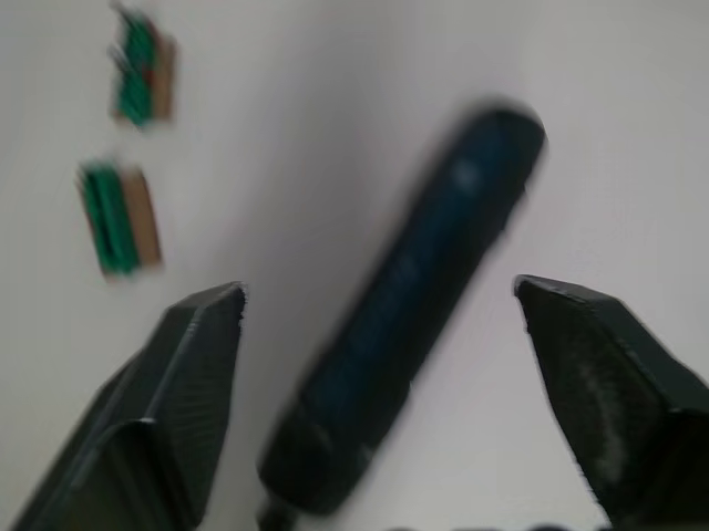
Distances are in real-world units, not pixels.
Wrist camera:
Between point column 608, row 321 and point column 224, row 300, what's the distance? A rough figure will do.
approx 7 centimeters
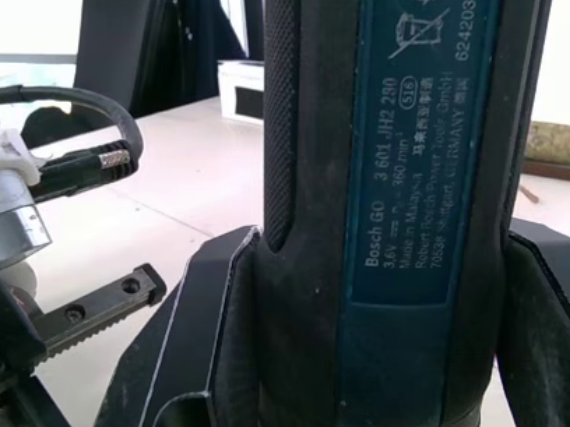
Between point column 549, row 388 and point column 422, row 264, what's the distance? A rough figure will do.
approx 2 centimeters
